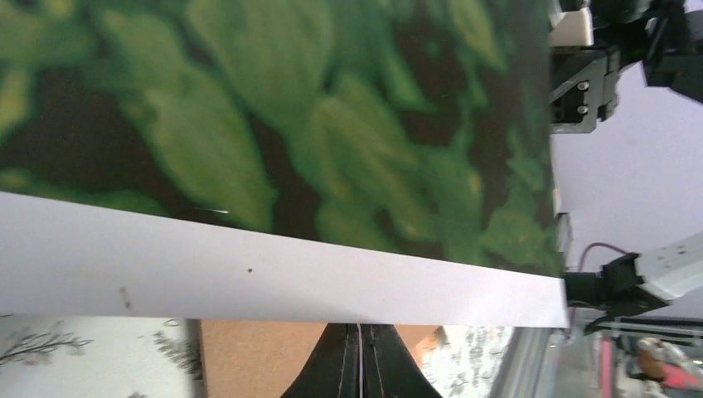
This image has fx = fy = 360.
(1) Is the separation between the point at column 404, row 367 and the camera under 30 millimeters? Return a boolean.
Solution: false
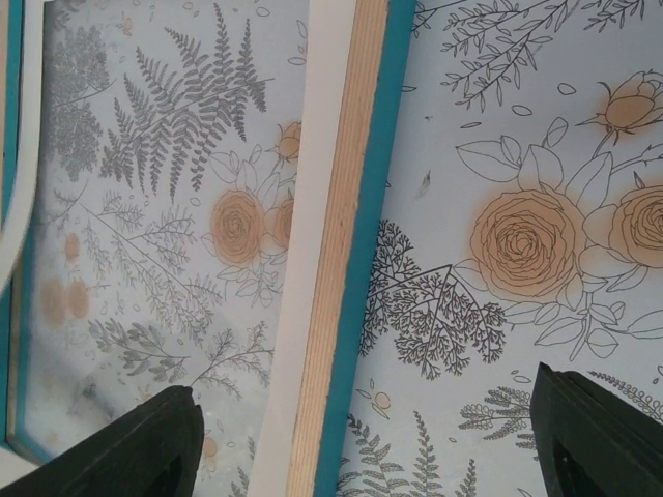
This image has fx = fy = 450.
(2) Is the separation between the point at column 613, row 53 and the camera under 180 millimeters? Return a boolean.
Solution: true
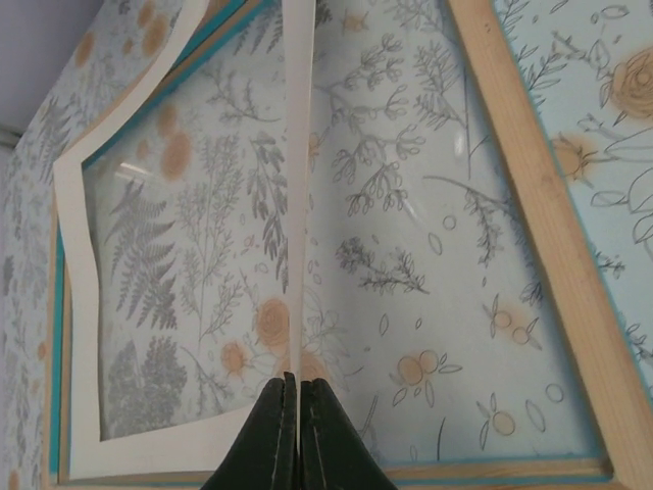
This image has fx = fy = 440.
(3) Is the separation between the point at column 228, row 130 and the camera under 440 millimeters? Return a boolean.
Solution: true
